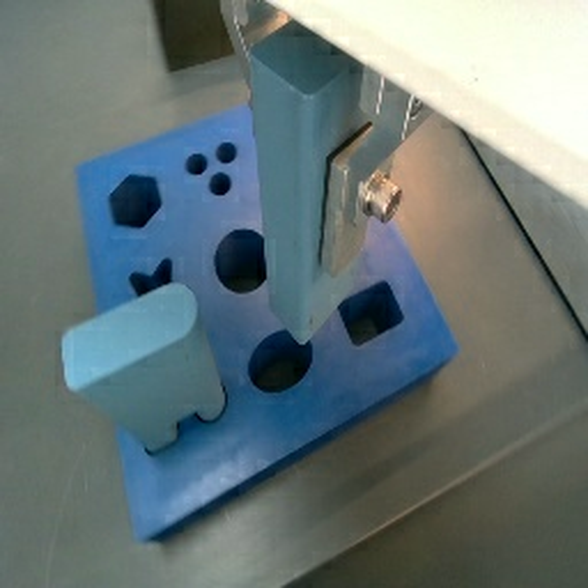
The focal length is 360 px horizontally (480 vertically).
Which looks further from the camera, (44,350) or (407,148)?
(407,148)

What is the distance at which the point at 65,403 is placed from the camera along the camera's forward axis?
0.914 ft

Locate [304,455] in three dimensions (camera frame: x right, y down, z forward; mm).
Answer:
(12, 86, 259)

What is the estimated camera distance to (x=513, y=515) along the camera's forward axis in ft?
0.69

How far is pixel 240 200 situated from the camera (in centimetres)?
29.0

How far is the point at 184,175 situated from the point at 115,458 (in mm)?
174

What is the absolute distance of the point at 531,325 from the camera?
0.32 metres

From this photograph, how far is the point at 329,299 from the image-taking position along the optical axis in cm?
18.5

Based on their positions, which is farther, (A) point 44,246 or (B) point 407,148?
(B) point 407,148

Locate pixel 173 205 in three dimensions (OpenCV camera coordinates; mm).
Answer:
(-91, -54, 286)

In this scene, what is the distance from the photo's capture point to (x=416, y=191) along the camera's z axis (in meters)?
0.36

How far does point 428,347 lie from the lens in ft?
0.83

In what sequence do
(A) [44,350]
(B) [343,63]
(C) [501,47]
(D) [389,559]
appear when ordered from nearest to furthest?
(C) [501,47] < (B) [343,63] < (D) [389,559] < (A) [44,350]

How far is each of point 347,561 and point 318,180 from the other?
0.20 m

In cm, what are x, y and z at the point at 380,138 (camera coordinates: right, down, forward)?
(2.9, -3.6, 11.0)

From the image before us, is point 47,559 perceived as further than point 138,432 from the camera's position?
Yes

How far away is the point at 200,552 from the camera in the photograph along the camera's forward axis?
0.809 ft

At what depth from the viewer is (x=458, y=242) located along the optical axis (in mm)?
346

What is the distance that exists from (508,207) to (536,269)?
2.20 inches

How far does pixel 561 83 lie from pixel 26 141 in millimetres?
452

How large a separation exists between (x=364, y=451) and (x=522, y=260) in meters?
0.21

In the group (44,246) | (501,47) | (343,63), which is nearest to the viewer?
(501,47)

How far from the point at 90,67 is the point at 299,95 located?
41.6 centimetres
